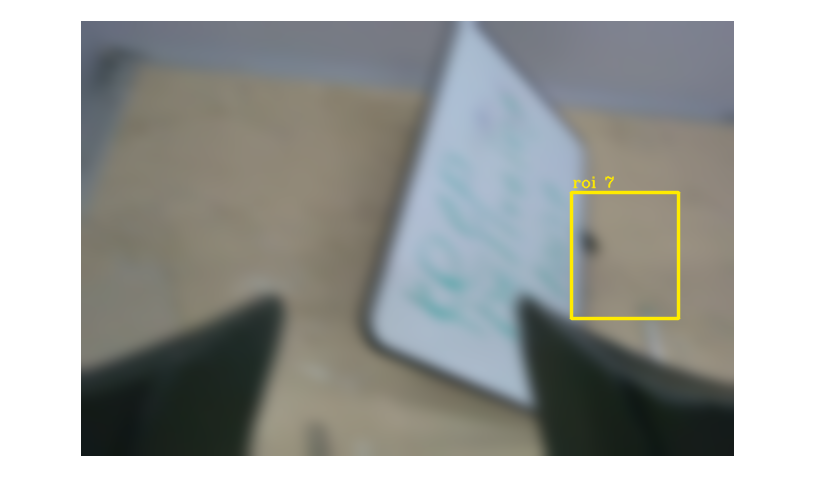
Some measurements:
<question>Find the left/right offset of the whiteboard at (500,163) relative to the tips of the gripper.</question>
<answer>10.1 cm right</answer>
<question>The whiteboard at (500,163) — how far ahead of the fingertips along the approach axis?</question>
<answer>around 28.1 cm</answer>
